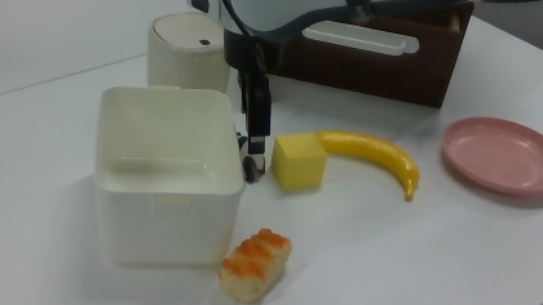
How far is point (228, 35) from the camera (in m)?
0.934
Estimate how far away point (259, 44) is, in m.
0.927
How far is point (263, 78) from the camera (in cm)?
94.7
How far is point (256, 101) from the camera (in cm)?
92.8
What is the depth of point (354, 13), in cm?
71.3
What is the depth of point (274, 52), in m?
0.933
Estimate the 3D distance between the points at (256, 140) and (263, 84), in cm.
7.5
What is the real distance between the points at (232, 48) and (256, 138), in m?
0.121
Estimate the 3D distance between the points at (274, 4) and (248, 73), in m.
0.208
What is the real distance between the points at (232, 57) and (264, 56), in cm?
4.0
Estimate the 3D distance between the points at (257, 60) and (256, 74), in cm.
2.0
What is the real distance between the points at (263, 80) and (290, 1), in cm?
22.4
